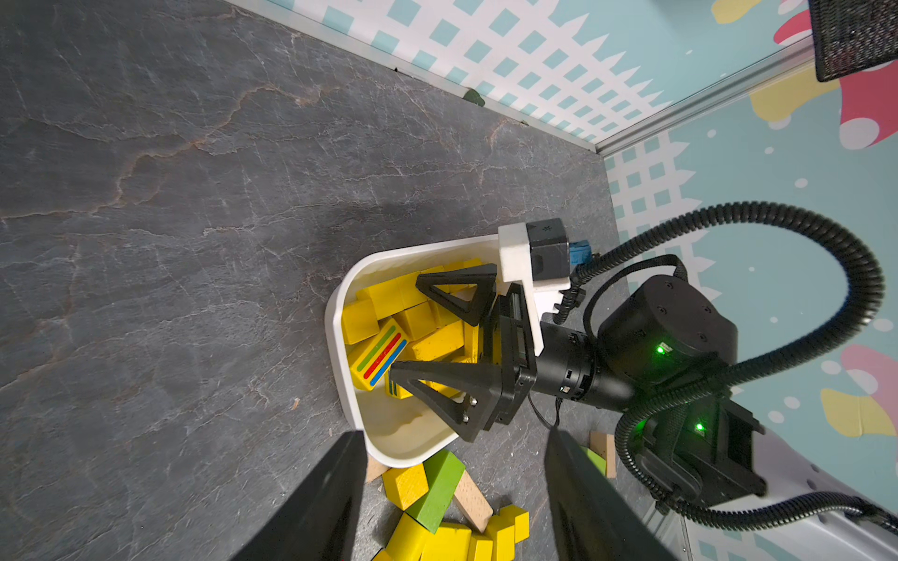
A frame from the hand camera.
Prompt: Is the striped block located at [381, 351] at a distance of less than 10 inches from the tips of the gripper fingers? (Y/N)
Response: Y

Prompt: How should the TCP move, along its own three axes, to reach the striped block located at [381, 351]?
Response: 2.5 inches left, 3.8 inches down, 6.2 inches forward

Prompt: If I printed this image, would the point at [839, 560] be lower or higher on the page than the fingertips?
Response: lower

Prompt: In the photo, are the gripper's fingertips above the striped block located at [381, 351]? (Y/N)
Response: N

